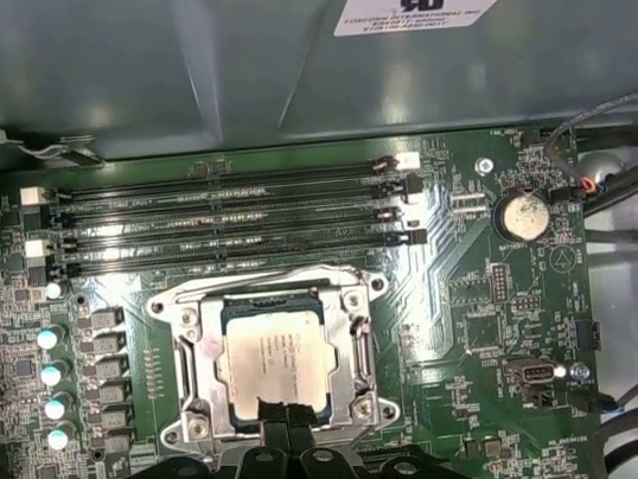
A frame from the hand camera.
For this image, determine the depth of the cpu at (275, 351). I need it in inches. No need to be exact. 8 in.
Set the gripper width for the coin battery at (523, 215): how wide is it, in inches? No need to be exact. 1 in.
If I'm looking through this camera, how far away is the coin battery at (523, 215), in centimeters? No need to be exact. 20 cm.
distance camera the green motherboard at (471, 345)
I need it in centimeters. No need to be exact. 21 cm.
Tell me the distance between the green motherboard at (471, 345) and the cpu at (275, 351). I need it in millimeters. 88 mm.
